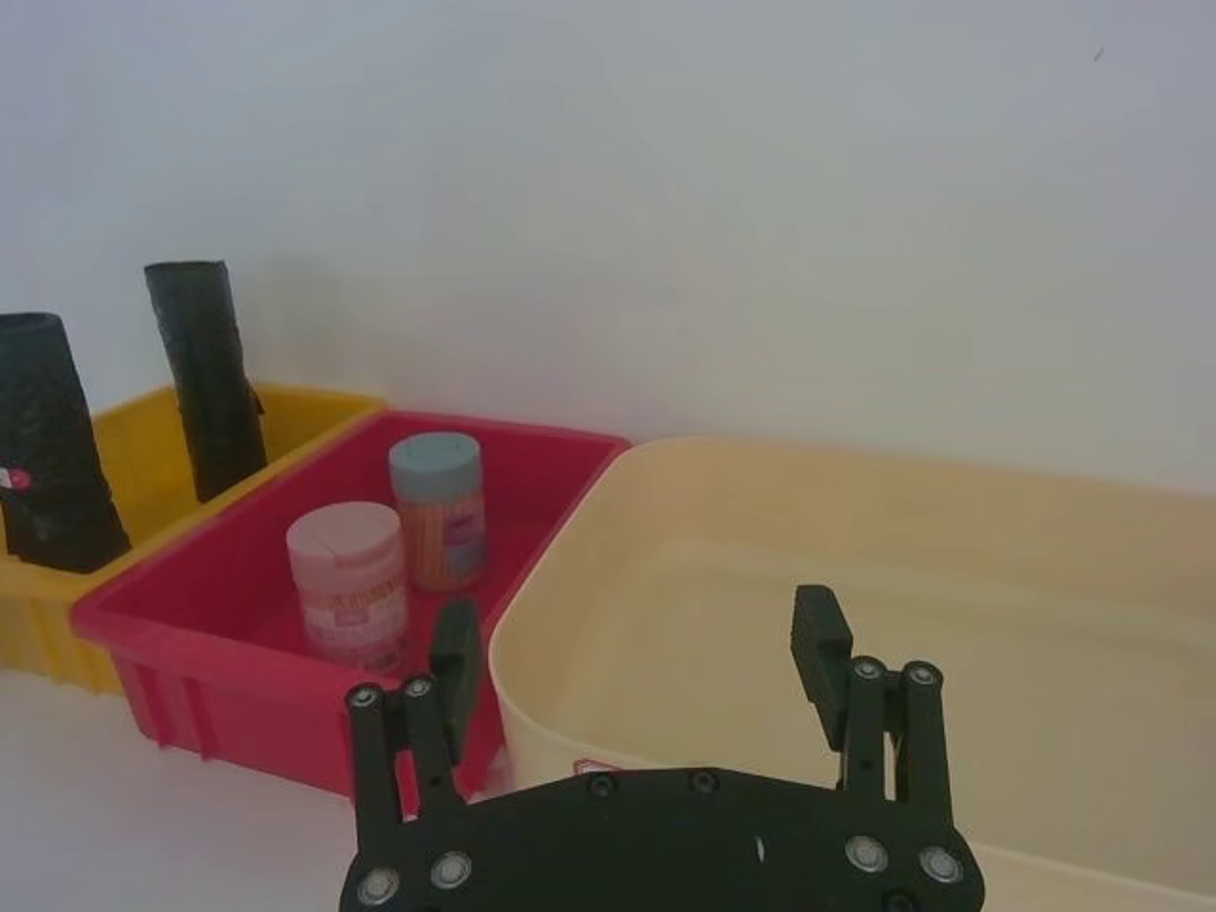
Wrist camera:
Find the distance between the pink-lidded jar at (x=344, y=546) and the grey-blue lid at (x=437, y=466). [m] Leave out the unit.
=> 0.082
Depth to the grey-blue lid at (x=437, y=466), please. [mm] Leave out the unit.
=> 389
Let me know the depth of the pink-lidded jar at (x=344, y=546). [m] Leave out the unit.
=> 0.318
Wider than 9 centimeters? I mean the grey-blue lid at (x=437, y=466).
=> nope
